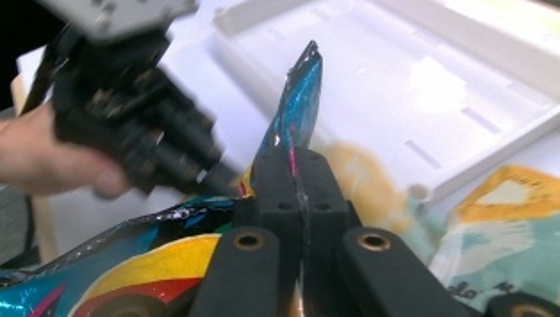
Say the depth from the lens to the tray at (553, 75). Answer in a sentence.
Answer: The tray at (553, 75) lies at roughly 0.334 m from the camera.
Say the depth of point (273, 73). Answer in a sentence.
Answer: Point (273, 73) lies at roughly 0.411 m from the camera.
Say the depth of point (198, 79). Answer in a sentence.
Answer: Point (198, 79) lies at roughly 0.422 m from the camera.
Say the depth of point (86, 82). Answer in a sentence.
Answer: Point (86, 82) lies at roughly 0.199 m from the camera.
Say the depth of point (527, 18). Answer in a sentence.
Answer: Point (527, 18) lies at roughly 0.440 m from the camera.
